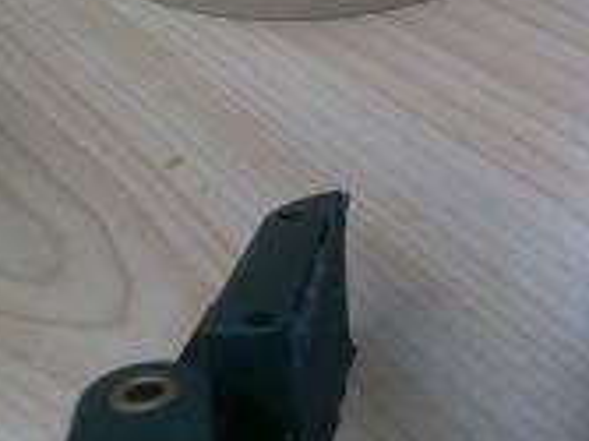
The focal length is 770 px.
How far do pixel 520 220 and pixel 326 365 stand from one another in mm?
51

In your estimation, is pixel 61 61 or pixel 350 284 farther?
pixel 61 61

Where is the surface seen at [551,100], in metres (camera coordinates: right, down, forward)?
(0.044, -0.021, 0.126)

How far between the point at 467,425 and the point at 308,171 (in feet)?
0.158

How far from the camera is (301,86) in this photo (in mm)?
136

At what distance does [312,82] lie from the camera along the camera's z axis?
5.36 inches

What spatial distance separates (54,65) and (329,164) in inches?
2.19

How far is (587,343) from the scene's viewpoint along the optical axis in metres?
0.105

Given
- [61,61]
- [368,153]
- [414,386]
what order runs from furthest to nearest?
1. [61,61]
2. [368,153]
3. [414,386]

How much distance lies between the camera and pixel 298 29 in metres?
0.143

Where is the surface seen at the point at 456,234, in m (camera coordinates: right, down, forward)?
(0.025, 0.002, 0.117)

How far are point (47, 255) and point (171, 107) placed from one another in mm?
32

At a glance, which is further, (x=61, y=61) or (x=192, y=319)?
(x=61, y=61)

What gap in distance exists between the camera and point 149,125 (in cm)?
13.7

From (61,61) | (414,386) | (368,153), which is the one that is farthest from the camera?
(61,61)

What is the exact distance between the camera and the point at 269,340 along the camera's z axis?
66 millimetres

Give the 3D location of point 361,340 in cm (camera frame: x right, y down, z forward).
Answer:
(1.0, 1.7, 11.1)

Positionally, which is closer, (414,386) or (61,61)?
(414,386)

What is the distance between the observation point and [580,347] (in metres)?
0.104

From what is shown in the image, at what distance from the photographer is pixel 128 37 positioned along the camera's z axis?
0.148 metres

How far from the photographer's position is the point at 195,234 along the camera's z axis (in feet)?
0.407

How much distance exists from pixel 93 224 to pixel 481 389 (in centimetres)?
6.6
